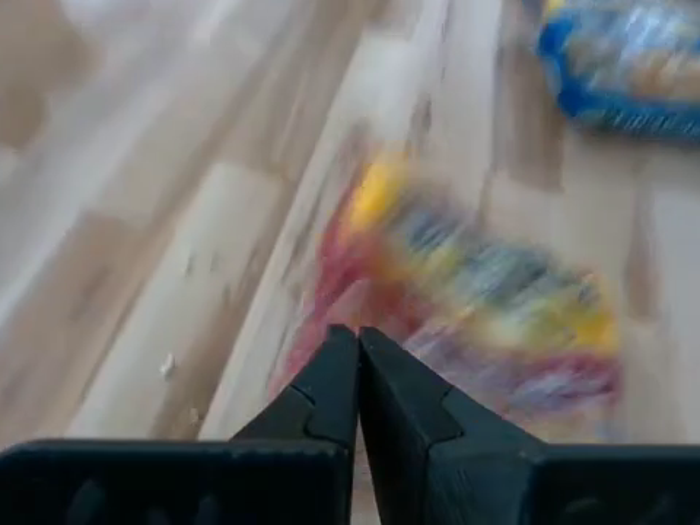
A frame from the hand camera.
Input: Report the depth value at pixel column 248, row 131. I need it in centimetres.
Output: approx. 24.3 cm
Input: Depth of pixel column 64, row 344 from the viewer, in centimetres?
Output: approx. 17.0 cm
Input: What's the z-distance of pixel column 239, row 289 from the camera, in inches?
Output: approx. 7.7 in
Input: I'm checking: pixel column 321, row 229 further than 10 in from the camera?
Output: no
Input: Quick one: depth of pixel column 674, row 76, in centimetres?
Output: approx. 27.0 cm
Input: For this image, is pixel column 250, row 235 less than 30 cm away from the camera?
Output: yes
